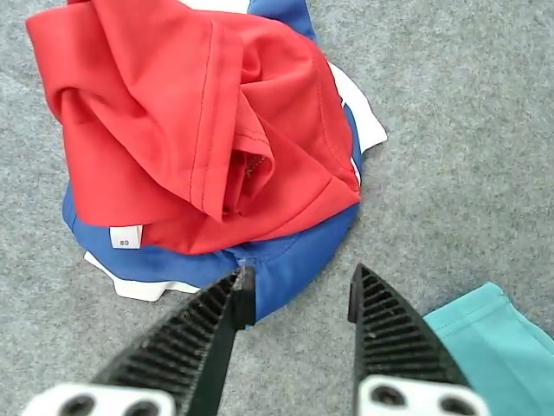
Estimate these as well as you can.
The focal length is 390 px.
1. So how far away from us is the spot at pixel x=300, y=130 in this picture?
Approx. 0.250 metres.
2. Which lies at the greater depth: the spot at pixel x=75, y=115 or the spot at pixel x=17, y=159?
The spot at pixel x=17, y=159.
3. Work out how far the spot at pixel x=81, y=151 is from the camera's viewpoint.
Approx. 0.199 metres.
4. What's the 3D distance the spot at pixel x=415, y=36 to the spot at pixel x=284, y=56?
Approx. 0.123 metres.
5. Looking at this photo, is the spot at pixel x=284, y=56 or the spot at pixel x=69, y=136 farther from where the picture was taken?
The spot at pixel x=284, y=56.
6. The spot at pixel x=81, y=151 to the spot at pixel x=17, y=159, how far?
Approx. 0.146 metres.
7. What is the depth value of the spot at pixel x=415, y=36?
Approx. 0.303 metres.
